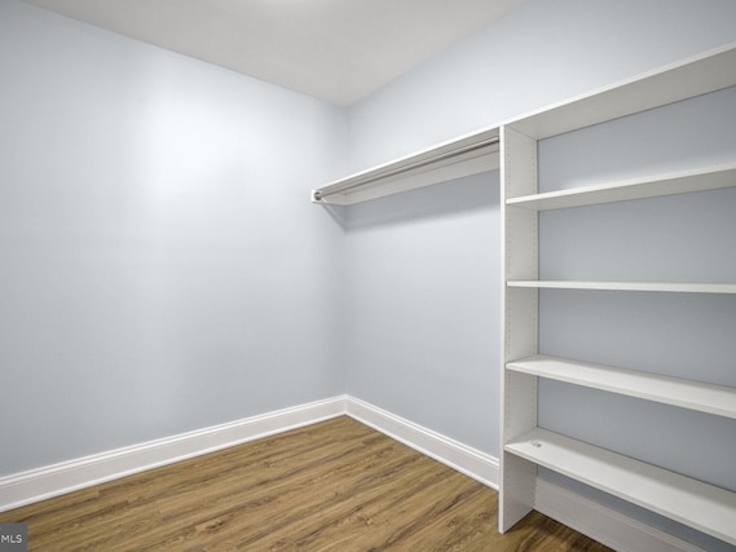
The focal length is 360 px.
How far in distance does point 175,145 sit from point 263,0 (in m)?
1.02

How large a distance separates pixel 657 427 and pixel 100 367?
111 inches

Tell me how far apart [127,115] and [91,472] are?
2.11 m

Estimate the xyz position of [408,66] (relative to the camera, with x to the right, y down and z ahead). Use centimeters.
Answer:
(28, -147, 256)

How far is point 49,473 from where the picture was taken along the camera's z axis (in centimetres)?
189

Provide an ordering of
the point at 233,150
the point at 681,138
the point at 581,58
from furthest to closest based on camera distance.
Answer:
the point at 233,150
the point at 581,58
the point at 681,138

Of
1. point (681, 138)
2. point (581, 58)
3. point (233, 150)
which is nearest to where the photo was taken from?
point (681, 138)

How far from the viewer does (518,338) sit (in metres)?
1.80

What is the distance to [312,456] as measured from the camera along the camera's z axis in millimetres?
2383

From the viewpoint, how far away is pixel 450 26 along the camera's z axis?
7.02 feet

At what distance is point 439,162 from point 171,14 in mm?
1752

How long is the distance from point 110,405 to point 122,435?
0.20 metres

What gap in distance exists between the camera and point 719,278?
1.41 metres

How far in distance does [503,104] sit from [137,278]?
2.40 meters

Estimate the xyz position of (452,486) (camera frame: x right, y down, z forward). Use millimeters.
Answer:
(475, 1204, 2086)

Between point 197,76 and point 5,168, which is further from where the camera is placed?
point 197,76

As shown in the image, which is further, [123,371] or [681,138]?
[123,371]

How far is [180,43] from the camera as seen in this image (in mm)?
2224

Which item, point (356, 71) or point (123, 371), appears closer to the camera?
point (123, 371)

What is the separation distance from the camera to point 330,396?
3.07m

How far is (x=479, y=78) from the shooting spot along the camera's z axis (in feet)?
7.14

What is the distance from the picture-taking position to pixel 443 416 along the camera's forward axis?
7.89 ft

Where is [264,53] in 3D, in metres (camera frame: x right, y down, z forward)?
(-0.69, -1.47, 2.37)
